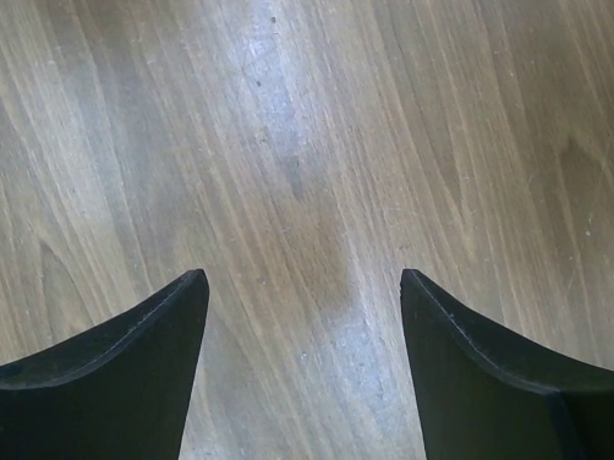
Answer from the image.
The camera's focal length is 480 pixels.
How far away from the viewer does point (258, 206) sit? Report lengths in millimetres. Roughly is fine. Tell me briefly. Looks like 248 mm.
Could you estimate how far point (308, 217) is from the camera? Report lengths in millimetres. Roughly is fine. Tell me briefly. Approximately 250 mm.
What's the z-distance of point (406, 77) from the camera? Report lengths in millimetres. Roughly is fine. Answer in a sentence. The camera is 250 mm from point (406, 77).
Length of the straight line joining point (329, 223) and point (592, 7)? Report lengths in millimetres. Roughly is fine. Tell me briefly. Approximately 188 mm.
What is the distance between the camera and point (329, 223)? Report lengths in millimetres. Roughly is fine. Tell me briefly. Close to 251 mm.
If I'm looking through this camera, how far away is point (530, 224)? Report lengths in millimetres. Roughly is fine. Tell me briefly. Depth: 257 mm.
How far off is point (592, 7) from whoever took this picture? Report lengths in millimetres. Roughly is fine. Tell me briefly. Estimated at 254 mm.
